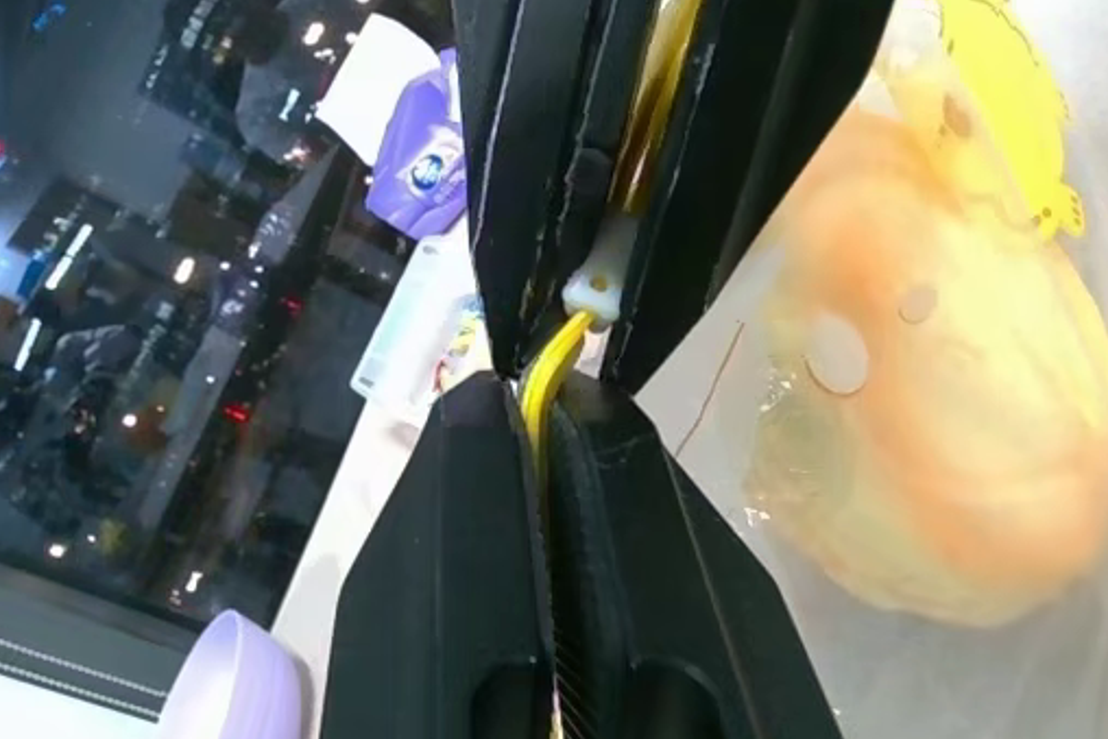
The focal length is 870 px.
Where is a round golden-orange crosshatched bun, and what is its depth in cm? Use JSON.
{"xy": [943, 458], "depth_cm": 14.9}
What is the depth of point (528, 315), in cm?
9.2
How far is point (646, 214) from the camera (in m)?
0.086
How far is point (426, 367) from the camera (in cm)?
50.7
